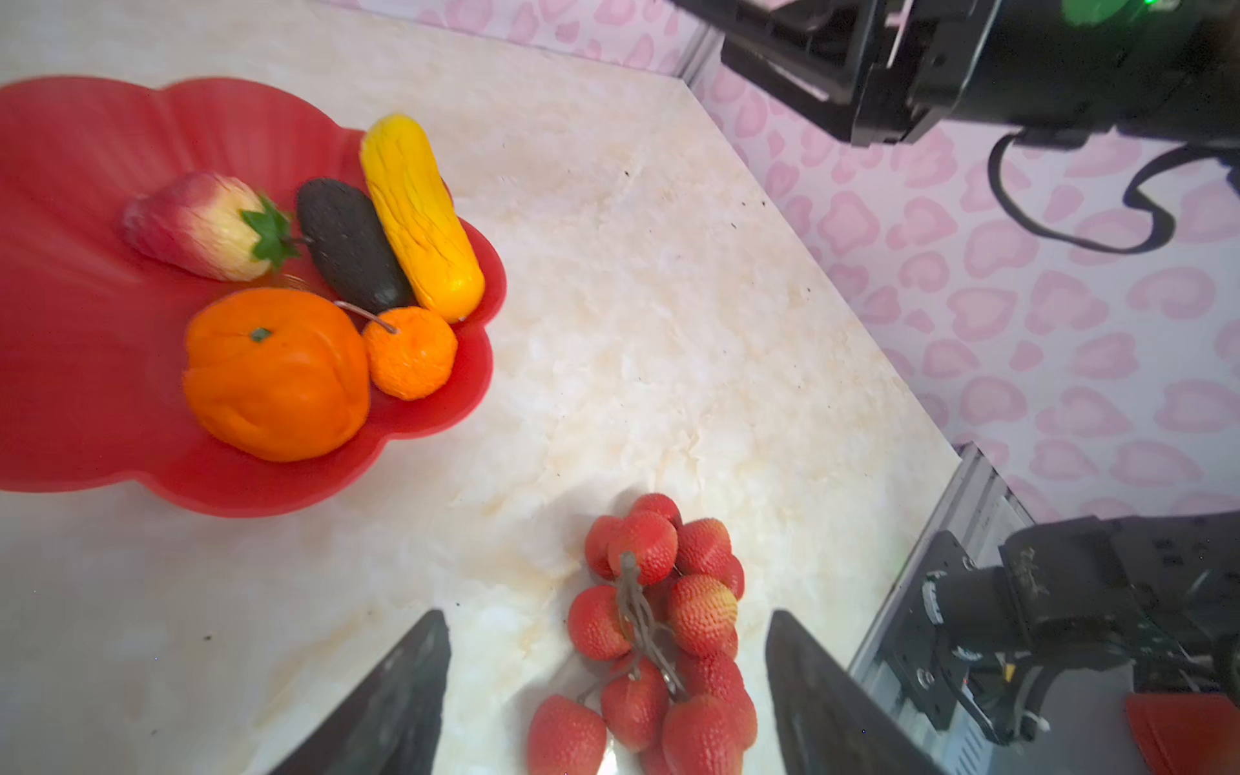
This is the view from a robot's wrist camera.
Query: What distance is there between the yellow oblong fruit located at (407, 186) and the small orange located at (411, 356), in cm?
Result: 10.1 cm
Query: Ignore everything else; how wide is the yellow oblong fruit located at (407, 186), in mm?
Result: 44 mm
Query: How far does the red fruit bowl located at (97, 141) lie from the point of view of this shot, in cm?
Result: 22.4 cm
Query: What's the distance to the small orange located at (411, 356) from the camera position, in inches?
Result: 9.3 in
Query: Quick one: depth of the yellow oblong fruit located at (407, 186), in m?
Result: 0.260 m
